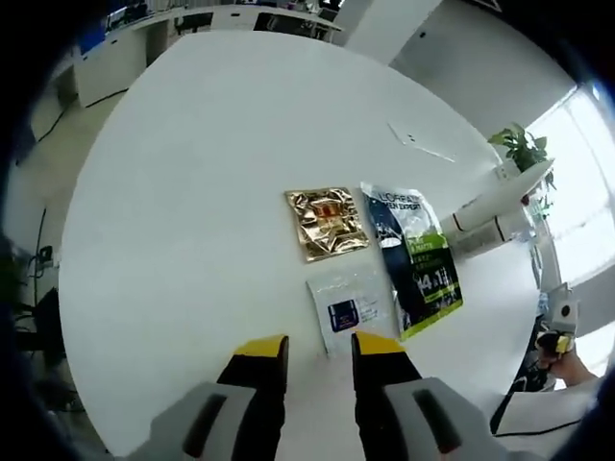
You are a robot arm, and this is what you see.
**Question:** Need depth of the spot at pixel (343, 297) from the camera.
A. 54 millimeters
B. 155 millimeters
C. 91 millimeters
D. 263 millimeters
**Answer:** B.

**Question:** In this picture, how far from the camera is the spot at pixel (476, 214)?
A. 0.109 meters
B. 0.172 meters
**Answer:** B.

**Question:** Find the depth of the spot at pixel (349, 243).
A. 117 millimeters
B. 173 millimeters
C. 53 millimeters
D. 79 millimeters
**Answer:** B.

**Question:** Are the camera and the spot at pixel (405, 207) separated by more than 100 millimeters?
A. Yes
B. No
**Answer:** A.

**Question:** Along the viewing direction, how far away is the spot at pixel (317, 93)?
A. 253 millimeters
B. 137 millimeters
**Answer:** A.

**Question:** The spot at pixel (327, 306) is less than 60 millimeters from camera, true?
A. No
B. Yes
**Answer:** A.

